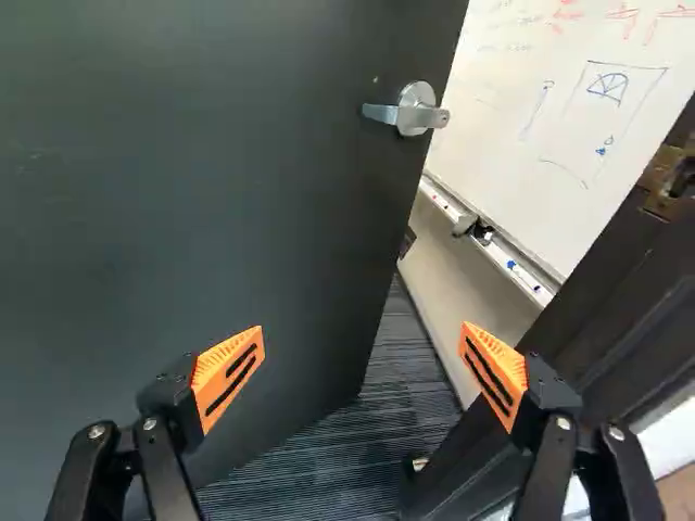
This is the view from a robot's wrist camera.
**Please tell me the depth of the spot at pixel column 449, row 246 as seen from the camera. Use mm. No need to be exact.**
1153

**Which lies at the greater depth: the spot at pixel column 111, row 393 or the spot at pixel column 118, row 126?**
spot at pixel column 111, row 393

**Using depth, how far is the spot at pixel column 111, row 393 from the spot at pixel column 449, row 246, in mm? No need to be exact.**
1137

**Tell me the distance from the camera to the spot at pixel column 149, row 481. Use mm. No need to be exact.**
84

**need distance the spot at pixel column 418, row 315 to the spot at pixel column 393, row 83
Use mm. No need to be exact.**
1262

